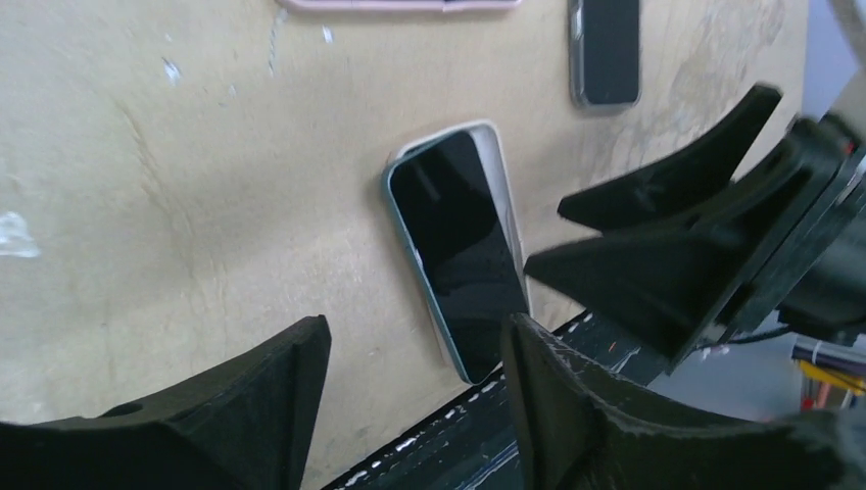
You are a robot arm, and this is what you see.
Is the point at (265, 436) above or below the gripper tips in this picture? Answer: below
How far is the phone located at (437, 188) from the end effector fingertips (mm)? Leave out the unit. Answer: 116
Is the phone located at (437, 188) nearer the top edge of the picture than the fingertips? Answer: yes
